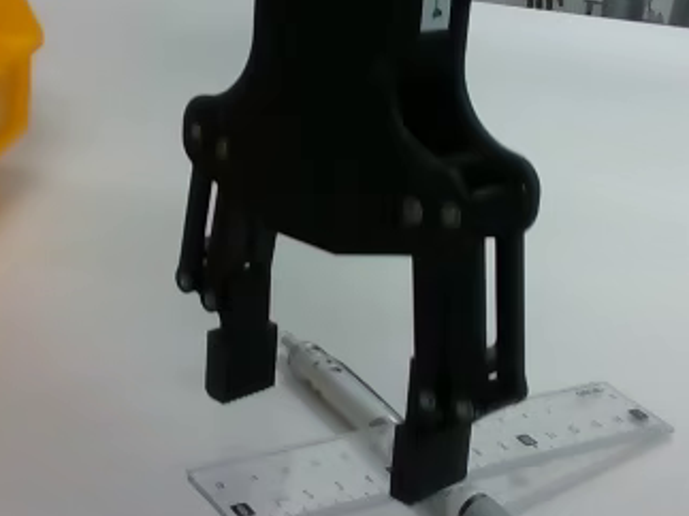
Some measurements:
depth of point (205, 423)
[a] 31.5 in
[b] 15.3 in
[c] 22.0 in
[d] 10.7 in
b

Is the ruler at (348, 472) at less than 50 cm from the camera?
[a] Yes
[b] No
a

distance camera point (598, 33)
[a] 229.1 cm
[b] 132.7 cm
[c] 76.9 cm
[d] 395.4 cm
c

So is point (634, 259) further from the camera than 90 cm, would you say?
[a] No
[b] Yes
a

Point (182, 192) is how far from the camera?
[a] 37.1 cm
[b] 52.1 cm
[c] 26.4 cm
b

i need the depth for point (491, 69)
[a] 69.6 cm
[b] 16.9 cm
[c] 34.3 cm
a

